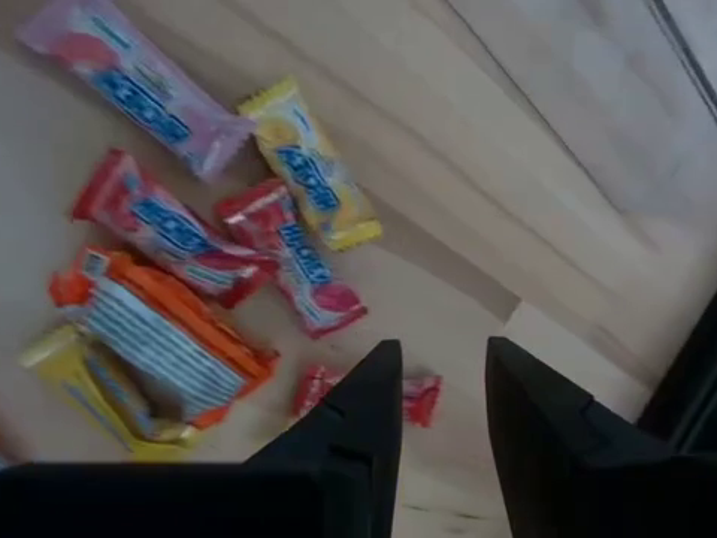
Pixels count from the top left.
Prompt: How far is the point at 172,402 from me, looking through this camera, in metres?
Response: I'd estimate 0.166 m.

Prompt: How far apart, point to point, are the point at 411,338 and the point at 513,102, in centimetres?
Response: Straight line: 10.5 cm.

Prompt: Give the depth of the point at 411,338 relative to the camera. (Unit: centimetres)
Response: Estimated at 20.3 cm.

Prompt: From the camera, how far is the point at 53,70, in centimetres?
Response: Depth: 14.5 cm.

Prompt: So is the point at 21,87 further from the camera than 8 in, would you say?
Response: Nope.

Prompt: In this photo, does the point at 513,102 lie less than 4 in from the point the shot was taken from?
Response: Nope.

